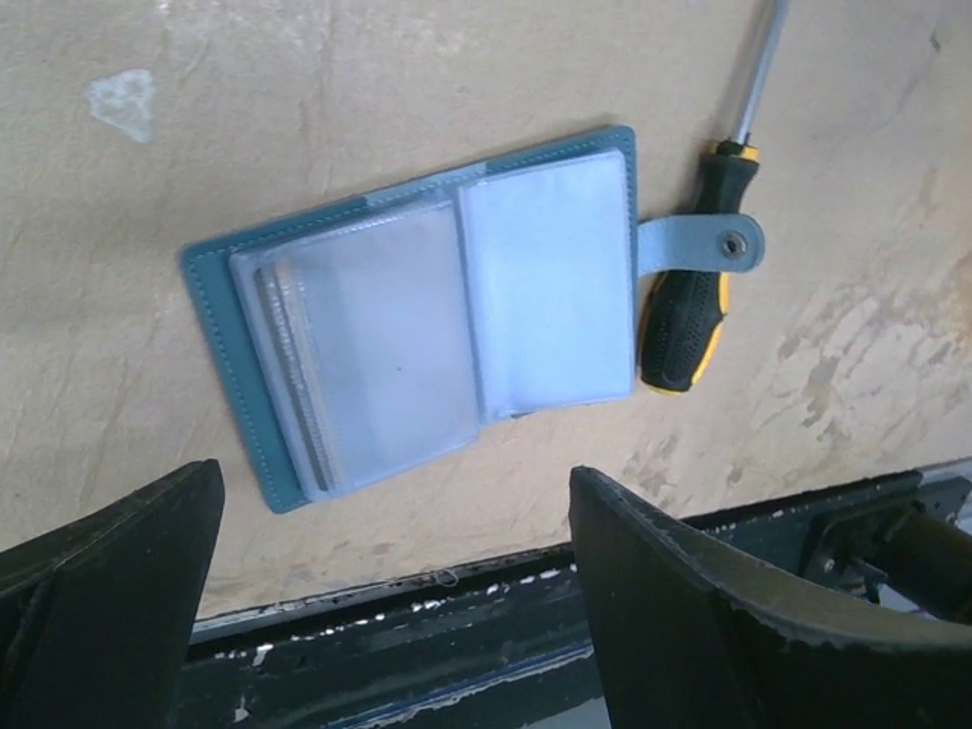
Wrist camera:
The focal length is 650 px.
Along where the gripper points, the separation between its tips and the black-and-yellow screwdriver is 11.0 cm.
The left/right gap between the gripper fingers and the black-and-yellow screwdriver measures 11.2 cm to the right.
